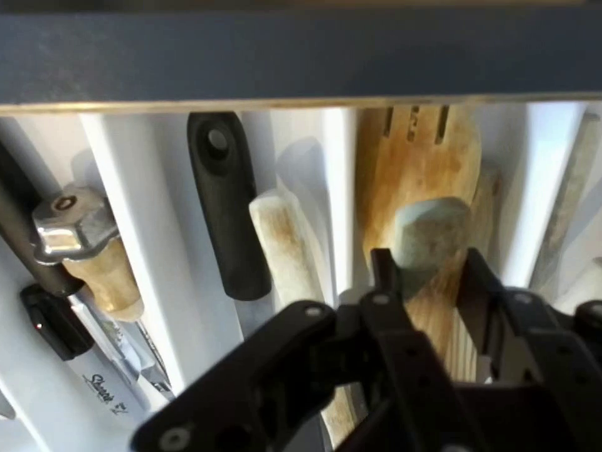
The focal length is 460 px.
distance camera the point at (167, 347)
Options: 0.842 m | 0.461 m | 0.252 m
0.252 m
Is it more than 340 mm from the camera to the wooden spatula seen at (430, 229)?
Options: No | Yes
No
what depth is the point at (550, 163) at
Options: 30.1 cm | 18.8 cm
18.8 cm
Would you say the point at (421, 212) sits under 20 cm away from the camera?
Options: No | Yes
Yes
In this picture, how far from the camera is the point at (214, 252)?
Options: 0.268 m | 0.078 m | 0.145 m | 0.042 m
0.268 m
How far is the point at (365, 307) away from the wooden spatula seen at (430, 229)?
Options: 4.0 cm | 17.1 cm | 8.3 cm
4.0 cm
